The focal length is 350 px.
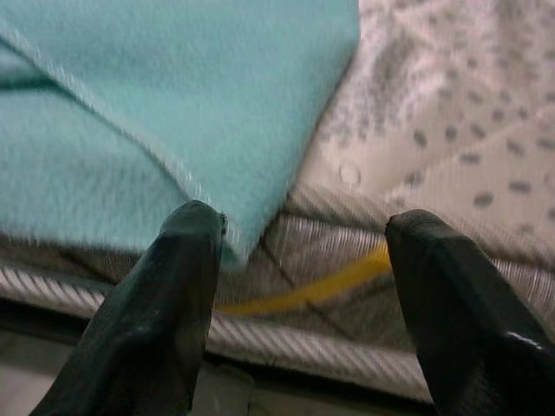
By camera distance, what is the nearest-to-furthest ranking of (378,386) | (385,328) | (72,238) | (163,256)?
(163,256)
(72,238)
(385,328)
(378,386)

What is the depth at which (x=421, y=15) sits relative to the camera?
186 millimetres

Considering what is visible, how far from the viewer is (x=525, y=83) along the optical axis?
0.536 feet

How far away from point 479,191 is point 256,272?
0.282 ft

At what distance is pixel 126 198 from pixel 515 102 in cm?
16.5

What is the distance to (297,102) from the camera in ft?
0.443

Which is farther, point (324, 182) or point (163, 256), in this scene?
point (324, 182)

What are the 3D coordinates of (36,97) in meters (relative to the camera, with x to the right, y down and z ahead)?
(-0.085, -0.038, 0.124)

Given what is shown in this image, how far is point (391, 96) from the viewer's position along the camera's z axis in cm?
15.1

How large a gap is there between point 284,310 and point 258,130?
0.070 meters

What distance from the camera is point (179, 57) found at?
141 millimetres

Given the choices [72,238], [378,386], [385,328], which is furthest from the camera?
[378,386]

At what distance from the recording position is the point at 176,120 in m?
0.123

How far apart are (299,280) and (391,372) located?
70mm

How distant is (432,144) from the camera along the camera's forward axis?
0.455ft

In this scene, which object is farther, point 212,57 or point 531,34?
point 531,34

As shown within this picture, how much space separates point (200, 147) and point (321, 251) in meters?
0.053

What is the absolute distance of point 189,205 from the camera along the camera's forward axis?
0.100m

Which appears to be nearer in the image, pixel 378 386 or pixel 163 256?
pixel 163 256

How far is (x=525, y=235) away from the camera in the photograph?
12.0 centimetres

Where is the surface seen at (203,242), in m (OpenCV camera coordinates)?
(-0.016, 0.008, 0.078)

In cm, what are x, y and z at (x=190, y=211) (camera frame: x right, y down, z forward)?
(-2.3, 0.2, 9.4)

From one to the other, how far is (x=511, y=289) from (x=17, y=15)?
184 mm
